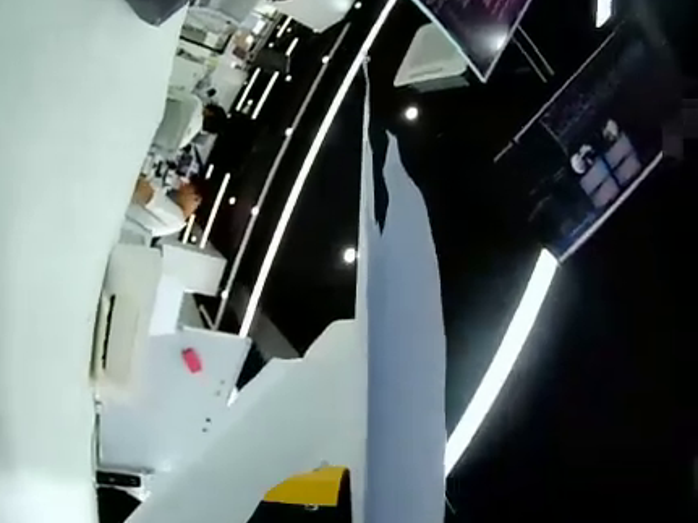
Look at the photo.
How far off is the surface at (x=585, y=187) from whoever took this picture?
Answer:
The distance between the camera and the surface at (x=585, y=187) comes out to 586 mm.
what's the real distance the surface at (x=323, y=41) to the surface at (x=585, y=187)
Answer:
The real-world distance between the surface at (x=323, y=41) and the surface at (x=585, y=187) is approximately 6727 mm.
In this photo, does the surface at (x=323, y=41) lie less than 10000 mm from the point the shot was taken from? Reply YES or NO.
Answer:
YES
Do you think the surface at (x=292, y=106) or the surface at (x=99, y=331) is closer to the camera?
Answer:
Between the surface at (x=292, y=106) and the surface at (x=99, y=331), the one that comes first in depth is the surface at (x=99, y=331).
The surface at (x=540, y=175) — depth?
Answer:
The z-distance from the camera to the surface at (x=540, y=175) is 577 mm.
From the camera's viewpoint, is the surface at (x=253, y=287) closer in than the surface at (x=588, y=94)? Reply YES or NO.
Answer:
NO
